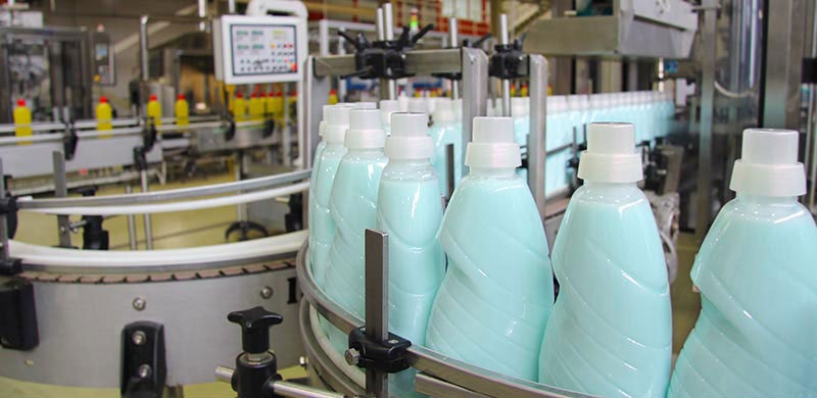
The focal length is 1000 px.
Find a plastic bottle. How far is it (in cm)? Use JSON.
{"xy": [493, 262], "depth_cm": 102.3}
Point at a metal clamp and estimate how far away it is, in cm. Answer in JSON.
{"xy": [377, 352], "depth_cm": 102.4}
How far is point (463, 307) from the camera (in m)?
1.039
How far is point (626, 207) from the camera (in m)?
0.953
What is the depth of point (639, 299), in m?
0.955
